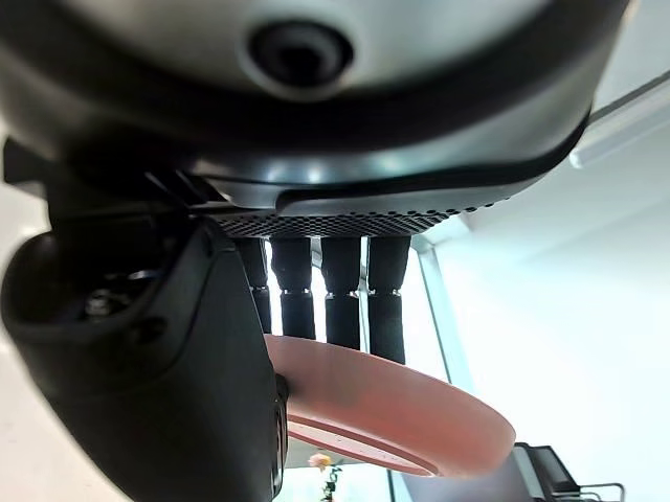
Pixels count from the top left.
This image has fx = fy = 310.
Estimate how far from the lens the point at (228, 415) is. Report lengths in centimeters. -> roughly 5.9cm
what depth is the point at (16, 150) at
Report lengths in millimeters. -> roughly 43mm
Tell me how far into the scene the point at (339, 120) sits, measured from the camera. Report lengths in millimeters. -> roughly 48mm
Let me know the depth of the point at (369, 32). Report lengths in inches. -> roughly 1.6in
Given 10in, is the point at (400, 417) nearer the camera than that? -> yep
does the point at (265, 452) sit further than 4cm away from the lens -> yep
